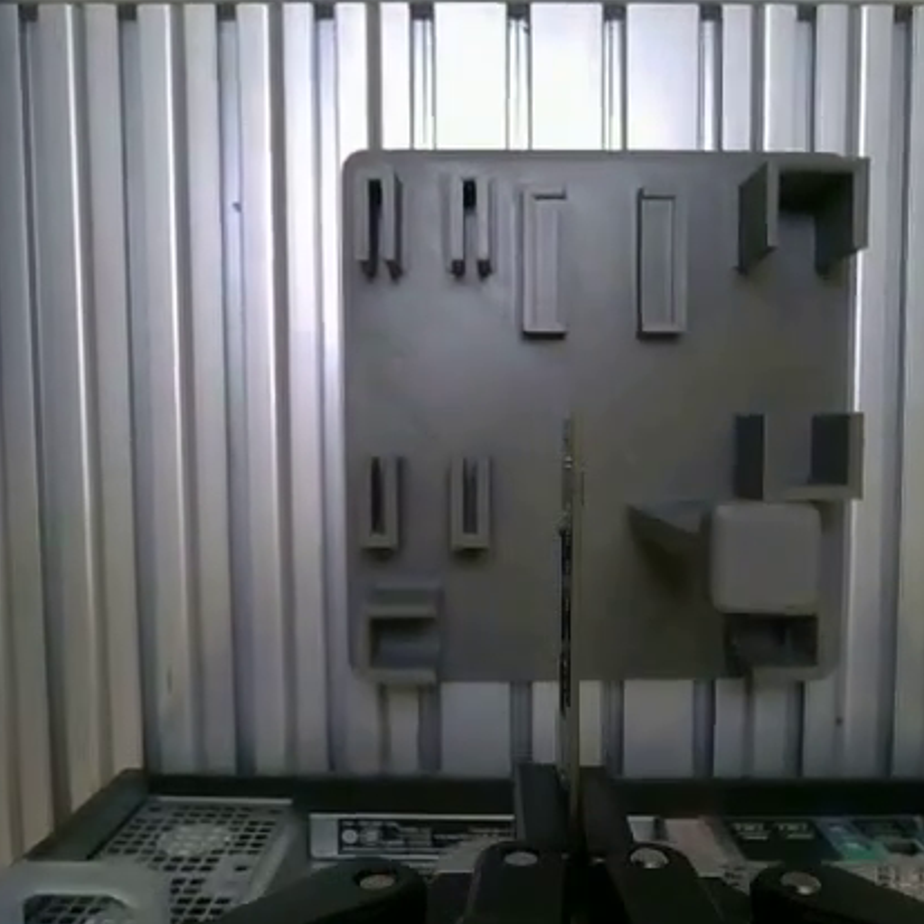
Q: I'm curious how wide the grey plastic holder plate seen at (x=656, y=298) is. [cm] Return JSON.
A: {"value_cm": 19.8}
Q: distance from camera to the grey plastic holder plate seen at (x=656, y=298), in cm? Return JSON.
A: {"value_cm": 35.1}
